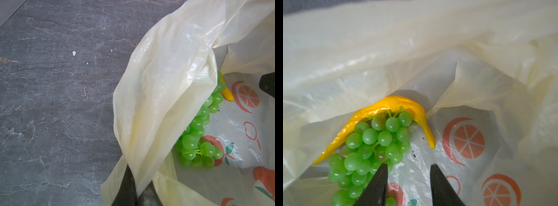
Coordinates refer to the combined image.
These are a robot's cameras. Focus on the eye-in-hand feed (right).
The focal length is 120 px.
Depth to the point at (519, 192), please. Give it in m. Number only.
0.169
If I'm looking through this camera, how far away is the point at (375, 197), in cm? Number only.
6.1
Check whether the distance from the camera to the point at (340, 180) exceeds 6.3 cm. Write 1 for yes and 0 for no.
1
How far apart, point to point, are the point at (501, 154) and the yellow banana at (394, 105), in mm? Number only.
166
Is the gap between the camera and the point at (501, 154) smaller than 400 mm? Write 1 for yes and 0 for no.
1
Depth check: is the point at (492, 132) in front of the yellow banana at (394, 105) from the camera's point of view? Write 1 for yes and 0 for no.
0
